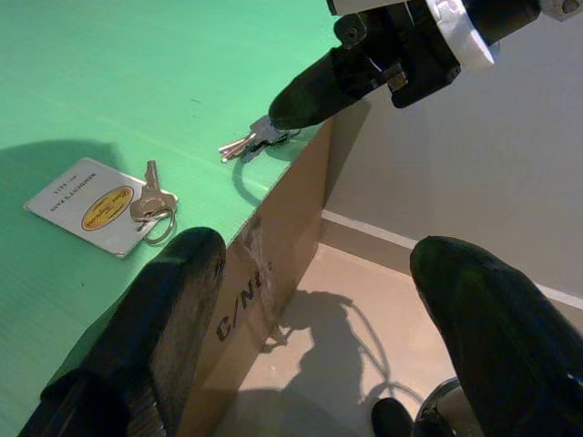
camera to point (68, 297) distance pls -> Roughly 19.0 cm from the viewpoint.
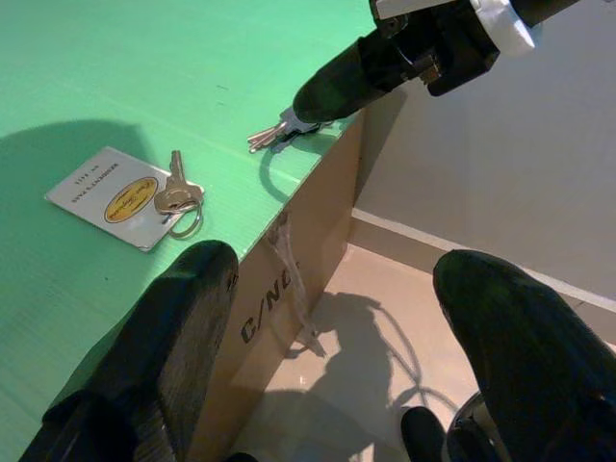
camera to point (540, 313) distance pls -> Roughly 6.8 cm from the viewpoint.
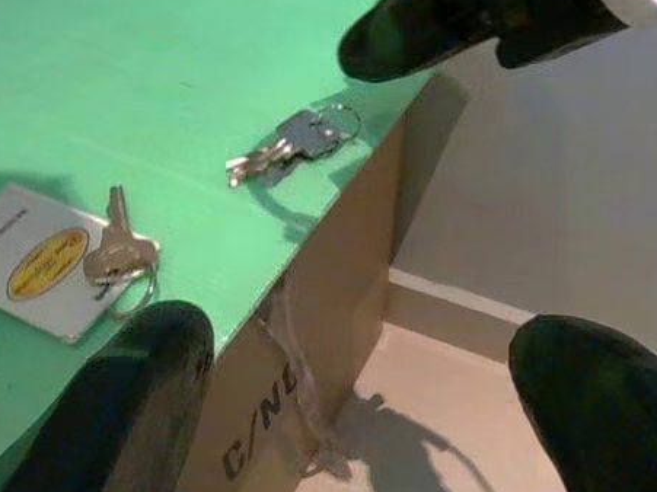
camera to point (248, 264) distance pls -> Roughly 23.2 cm from the viewpoint.
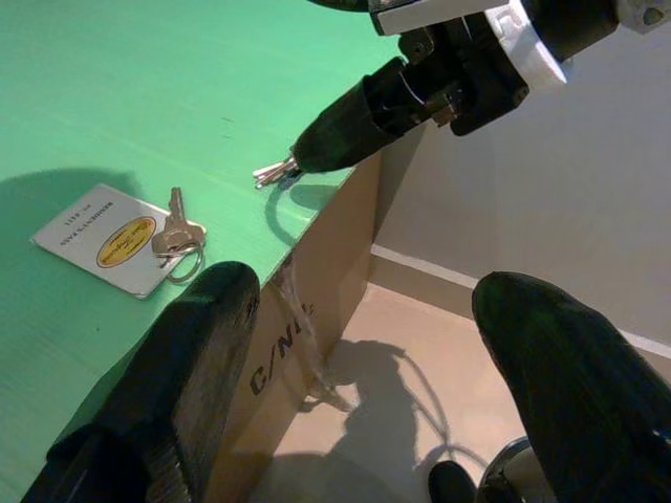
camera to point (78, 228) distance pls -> Roughly 22.7 cm from the viewpoint.
